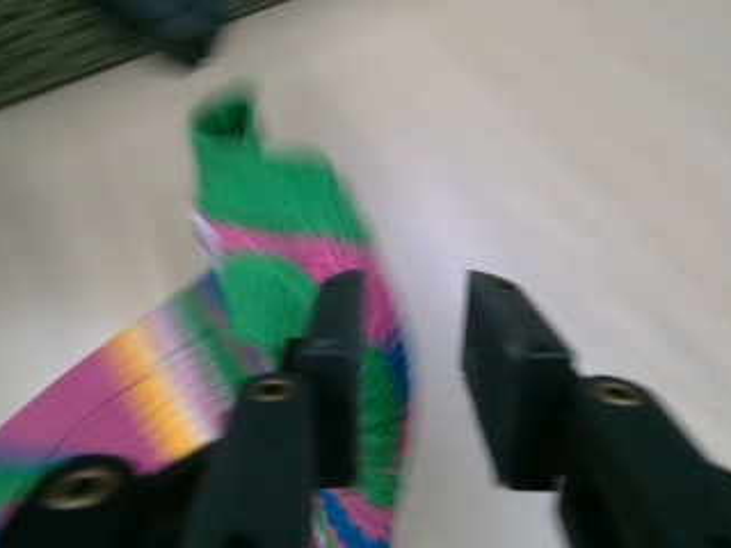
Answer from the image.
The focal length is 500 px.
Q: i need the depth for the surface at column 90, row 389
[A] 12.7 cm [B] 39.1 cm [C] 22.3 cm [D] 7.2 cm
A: C
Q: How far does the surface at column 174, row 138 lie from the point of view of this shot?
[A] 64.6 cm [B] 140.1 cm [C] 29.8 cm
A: C
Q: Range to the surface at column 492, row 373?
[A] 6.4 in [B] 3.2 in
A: B
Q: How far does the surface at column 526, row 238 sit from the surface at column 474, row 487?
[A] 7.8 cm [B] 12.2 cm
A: B
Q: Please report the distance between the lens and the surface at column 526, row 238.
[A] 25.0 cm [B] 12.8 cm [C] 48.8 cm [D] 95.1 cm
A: A
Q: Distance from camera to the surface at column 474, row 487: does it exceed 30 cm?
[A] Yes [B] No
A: B
